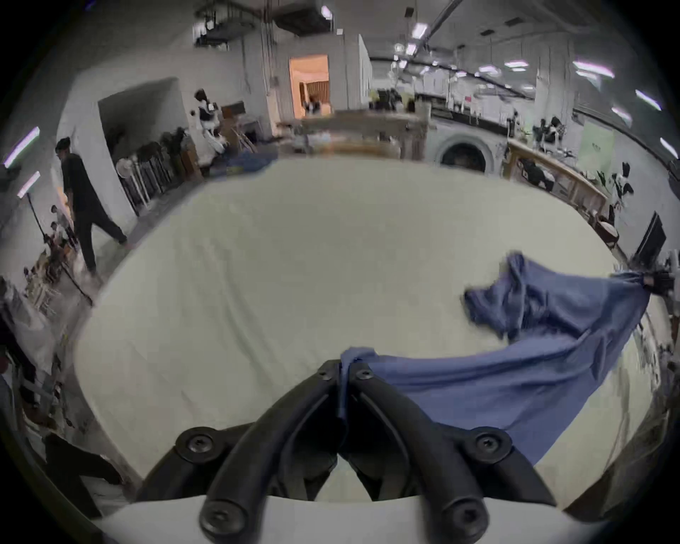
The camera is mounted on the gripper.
Range to the surface at x=202, y=126?
214.8 cm
Is the surface at x=258, y=186 set back farther from the camera than the surface at x=351, y=101? (yes/no)
No
Depth to the surface at x=429, y=315, please.
26.2 cm
whether the surface at x=305, y=282 is farther from the viewer than the surface at x=257, y=322
(yes/no)
Yes
Work out how far the surface at x=290, y=315 is from the camera's viewpoint.
27.1 cm
Find the distance between the surface at x=258, y=186 and the surface at x=290, y=315.
51.7 cm
